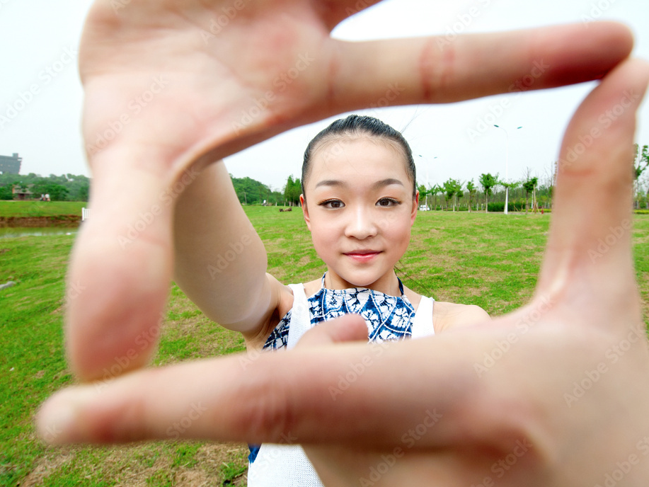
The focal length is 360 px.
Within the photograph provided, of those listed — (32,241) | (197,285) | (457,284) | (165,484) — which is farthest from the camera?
(32,241)

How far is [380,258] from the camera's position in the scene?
118 cm

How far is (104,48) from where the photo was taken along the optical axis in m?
0.59

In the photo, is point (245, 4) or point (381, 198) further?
point (381, 198)

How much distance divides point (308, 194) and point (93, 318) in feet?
3.00

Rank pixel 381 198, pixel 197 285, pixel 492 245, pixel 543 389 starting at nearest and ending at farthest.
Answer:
pixel 543 389, pixel 197 285, pixel 381 198, pixel 492 245

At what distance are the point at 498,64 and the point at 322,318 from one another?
2.97 ft

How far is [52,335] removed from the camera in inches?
182

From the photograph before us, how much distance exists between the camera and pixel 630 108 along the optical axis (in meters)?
0.55

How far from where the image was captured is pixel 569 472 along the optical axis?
0.57 metres

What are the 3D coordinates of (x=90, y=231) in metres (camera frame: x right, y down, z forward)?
(-0.31, -0.02, 0.47)

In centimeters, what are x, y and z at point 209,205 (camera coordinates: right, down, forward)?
(-27, -9, 82)

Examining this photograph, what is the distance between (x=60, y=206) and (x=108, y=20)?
39.6 metres

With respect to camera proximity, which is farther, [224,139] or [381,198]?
[381,198]

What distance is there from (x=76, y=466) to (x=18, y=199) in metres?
46.1

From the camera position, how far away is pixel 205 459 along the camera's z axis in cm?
232

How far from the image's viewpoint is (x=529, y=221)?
437 inches

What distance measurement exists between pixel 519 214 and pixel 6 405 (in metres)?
18.7

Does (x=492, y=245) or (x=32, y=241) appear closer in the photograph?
(x=492, y=245)

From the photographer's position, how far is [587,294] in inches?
23.7

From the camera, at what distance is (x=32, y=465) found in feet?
7.95

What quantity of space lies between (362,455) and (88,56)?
0.81 meters

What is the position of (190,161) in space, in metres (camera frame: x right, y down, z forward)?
(-0.21, -0.13, 0.57)
